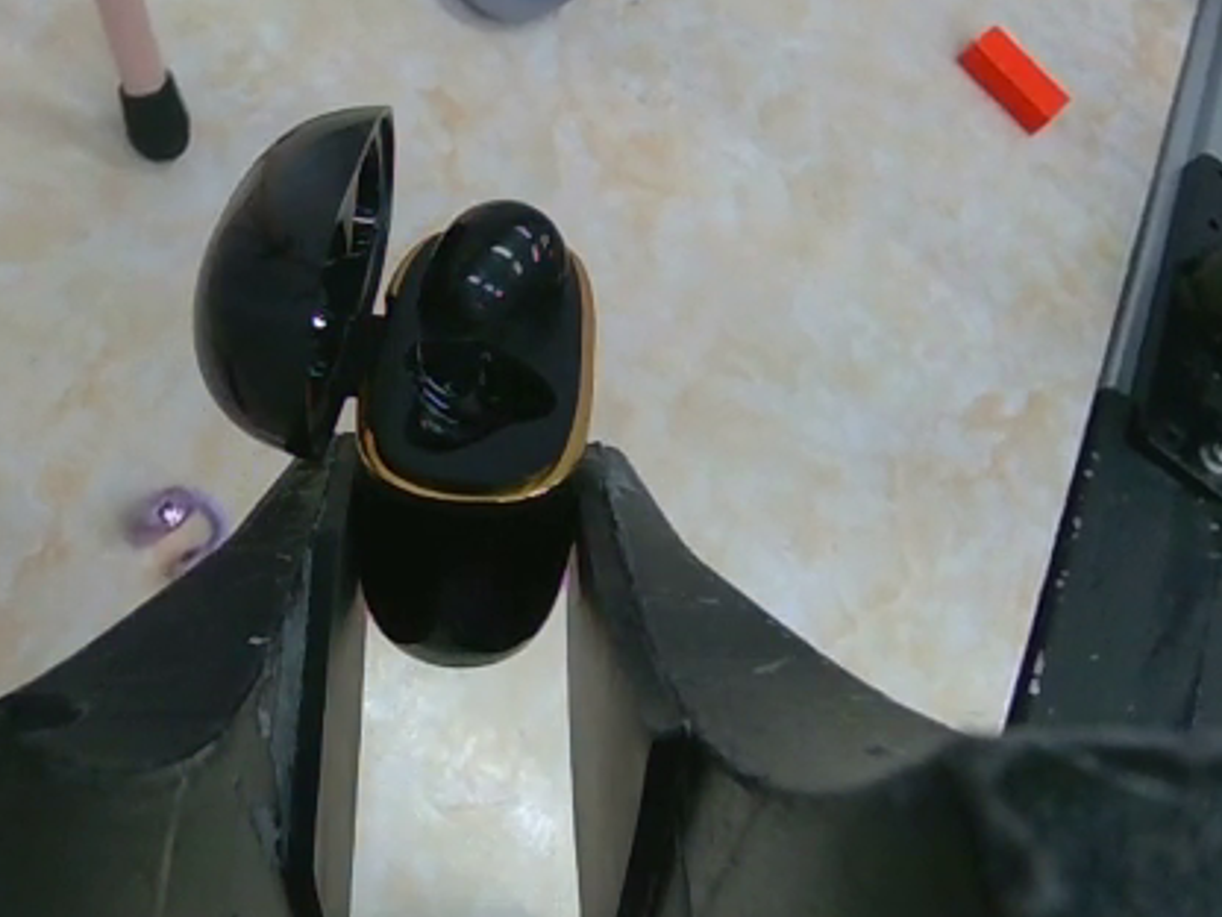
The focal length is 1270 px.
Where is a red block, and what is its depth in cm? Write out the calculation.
Pixel: (997, 63)
Opposite edges: (977, 43), (1050, 115)
Span in pixels = √((1050 - 977)² + (115 - 43)²) = 103 px
Physical span ≈ 4.7 cm
Depth = focal length · physical span / span in pixels = 1270 · 4.7 / 103 = 58.0 cm
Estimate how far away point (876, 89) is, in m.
0.560
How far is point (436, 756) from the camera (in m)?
0.345
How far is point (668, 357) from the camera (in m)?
0.442
